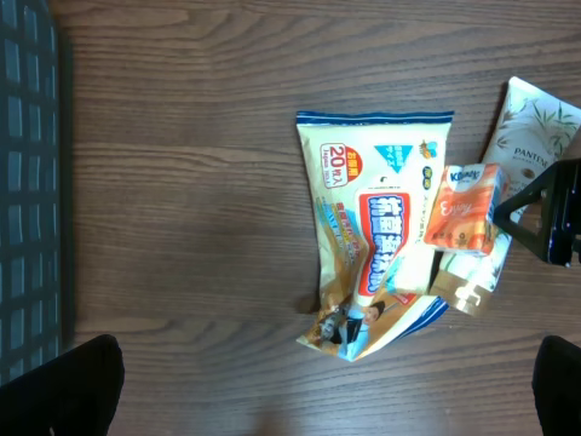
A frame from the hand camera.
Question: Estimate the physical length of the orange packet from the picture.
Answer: 3.1 inches.

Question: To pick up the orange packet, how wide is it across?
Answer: 1.9 inches.

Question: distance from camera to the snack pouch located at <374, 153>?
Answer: 12.9 inches.

